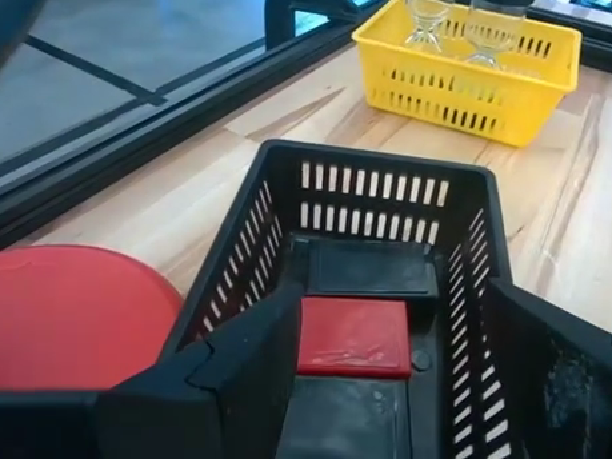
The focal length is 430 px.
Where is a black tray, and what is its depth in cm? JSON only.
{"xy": [382, 159], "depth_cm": 20.9}
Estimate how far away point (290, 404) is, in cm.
16.1
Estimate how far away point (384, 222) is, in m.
0.23
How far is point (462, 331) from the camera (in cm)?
18.1
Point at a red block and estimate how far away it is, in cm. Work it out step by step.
Position in the image: (354, 338)
Edge pixels: (353, 377), (356, 299)
Size in pixels = sqrt((356 - 353)^2 + (377 - 299)^2) = 78 px
Actual size: about 3.4 cm
Distance = focal length * actual size / size in pixels = 430 * 3.4 / 78 = 18.7 cm
